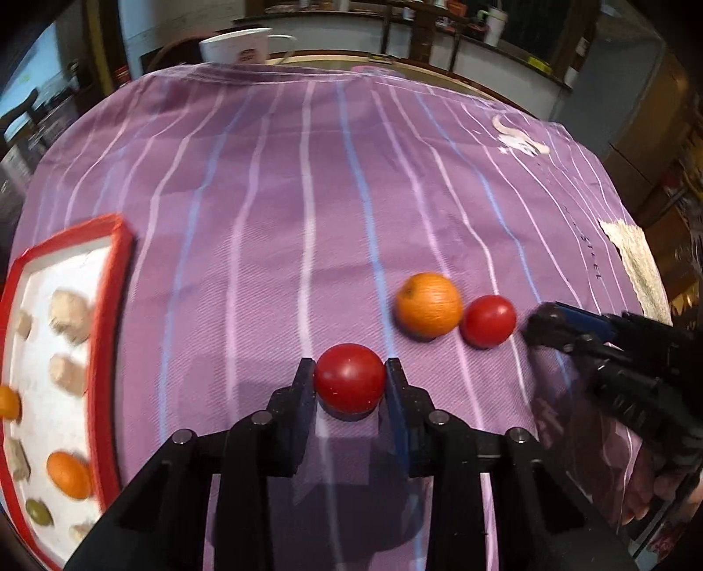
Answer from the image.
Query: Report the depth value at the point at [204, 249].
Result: Around 15.7 cm.
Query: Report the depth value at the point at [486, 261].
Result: Around 17.7 cm.
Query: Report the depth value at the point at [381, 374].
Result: Around 11.1 cm.
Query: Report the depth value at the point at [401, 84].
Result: Around 33.1 cm.
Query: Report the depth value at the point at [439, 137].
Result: Around 26.0 cm.
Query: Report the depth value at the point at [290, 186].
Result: Around 19.1 cm.
